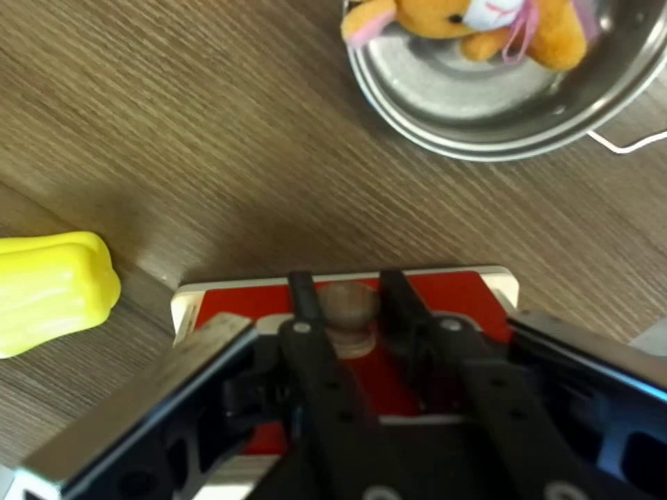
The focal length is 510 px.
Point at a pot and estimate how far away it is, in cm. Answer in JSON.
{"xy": [484, 112], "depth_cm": 19.2}
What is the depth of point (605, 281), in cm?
22.1
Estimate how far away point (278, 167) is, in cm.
21.2
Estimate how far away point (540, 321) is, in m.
0.128
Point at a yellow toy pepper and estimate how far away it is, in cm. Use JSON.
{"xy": [33, 287], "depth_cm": 20.1}
